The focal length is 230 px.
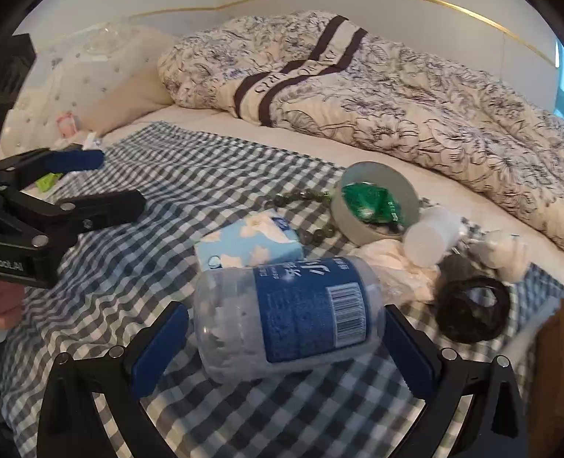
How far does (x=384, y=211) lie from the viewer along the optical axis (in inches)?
7.60

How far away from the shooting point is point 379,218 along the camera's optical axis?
0.631 feet

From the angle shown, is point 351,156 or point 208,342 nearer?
point 208,342

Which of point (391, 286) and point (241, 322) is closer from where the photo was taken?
point (241, 322)

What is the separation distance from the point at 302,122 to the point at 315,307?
378 millimetres

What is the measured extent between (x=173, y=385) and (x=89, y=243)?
0.20 metres

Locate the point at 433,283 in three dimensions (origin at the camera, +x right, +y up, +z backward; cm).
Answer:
(11.1, -3.8, -13.6)

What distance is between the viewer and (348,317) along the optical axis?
0.09 m

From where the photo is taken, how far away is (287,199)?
0.782 ft

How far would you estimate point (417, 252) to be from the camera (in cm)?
13.7

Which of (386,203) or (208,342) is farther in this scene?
(386,203)

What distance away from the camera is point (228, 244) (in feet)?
0.54

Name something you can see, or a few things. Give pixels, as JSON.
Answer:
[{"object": "clear jar", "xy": [284, 315]}]

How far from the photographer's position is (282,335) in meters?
0.09

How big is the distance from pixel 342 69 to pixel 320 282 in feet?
2.20

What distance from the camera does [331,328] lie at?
9.1 cm

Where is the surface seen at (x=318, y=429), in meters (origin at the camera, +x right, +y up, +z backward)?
(0.020, -0.109, -0.087)

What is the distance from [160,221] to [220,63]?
668 millimetres
